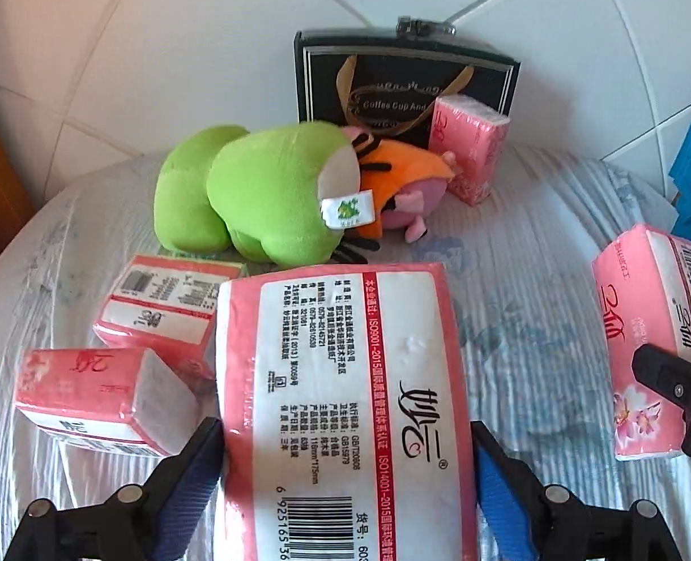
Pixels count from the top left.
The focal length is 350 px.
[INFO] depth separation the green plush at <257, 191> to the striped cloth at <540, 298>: 5.8cm.
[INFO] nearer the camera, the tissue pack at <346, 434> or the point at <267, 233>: The tissue pack at <346, 434>.
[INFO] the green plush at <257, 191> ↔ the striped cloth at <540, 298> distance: 27.6cm.
